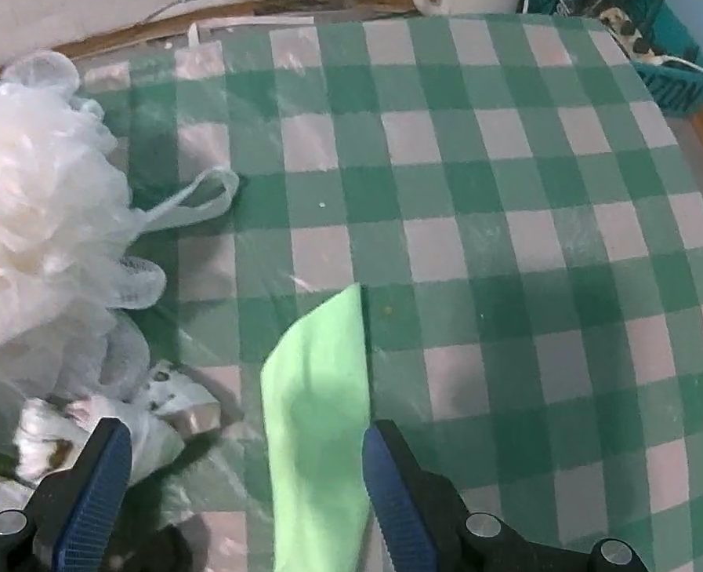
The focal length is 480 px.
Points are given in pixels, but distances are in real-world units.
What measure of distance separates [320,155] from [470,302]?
11.4 cm

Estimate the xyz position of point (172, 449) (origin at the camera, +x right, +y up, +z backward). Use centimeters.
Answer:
(-7.1, -6.7, -17.9)

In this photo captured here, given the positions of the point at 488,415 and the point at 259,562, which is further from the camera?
the point at 488,415

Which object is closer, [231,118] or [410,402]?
[410,402]

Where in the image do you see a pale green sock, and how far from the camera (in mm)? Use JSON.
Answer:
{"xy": [317, 468], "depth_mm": 203}

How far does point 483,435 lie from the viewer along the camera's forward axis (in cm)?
22.0

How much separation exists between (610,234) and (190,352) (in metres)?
0.245

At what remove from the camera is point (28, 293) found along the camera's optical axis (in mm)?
142

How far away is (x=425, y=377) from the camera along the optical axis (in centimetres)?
23.1

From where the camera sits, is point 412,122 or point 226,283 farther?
point 412,122

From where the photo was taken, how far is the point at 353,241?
0.254 m

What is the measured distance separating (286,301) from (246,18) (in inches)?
29.86

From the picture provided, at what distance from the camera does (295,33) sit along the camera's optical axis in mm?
277

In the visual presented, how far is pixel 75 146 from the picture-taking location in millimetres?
152

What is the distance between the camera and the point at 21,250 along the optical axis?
5.59 inches

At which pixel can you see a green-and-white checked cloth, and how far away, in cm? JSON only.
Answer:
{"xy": [501, 209], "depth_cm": 26.5}

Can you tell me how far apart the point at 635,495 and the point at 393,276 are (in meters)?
0.179

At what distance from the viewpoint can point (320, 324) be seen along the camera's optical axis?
22.2cm

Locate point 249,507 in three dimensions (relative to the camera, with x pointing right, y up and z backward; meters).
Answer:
(-0.043, -0.100, -0.199)
